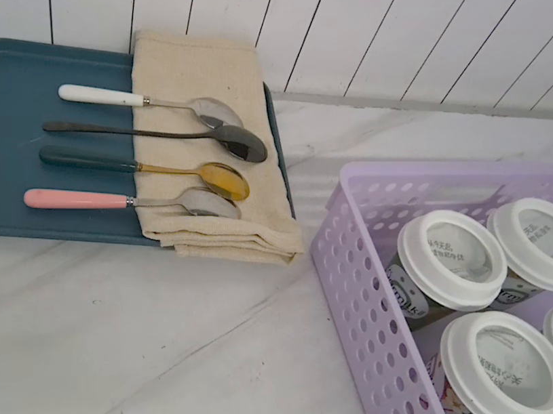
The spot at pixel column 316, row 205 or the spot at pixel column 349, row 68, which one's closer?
The spot at pixel column 316, row 205
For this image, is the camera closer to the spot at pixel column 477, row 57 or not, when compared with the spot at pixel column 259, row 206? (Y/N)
N
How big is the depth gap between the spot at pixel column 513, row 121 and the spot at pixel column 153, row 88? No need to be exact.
22 centimetres
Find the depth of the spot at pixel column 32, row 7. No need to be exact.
41 centimetres
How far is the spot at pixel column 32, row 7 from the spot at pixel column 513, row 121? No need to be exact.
57 centimetres
